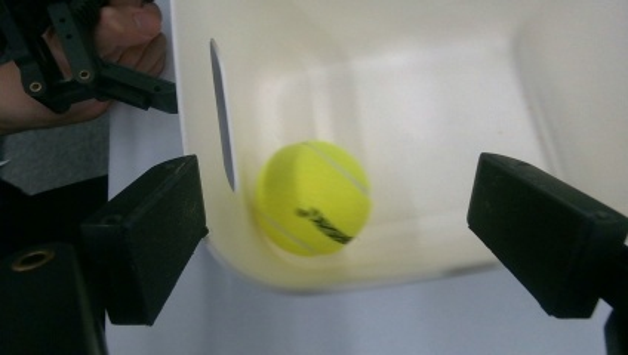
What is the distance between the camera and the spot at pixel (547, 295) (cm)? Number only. 7.5
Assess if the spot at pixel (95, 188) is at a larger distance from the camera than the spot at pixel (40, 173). No
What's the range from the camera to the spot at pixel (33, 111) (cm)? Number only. 24.4
